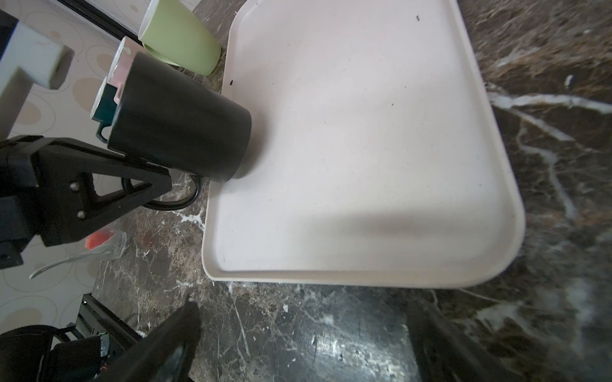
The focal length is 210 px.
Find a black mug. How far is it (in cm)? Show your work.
Location: (179, 126)
Edge pixels: (168, 167), (196, 81)
Apparent size = sqrt((196 - 168)**2 + (167 - 81)**2) = 90 px
Actual size ~ 7.6 cm
Depth = focal length * actual size / apparent size = 210 * 7.6 / 90 = 17.7 cm
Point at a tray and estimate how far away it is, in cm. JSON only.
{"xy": [373, 191], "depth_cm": 15.1}
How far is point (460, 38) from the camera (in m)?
0.131
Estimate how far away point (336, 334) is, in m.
0.146
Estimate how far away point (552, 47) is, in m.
0.112
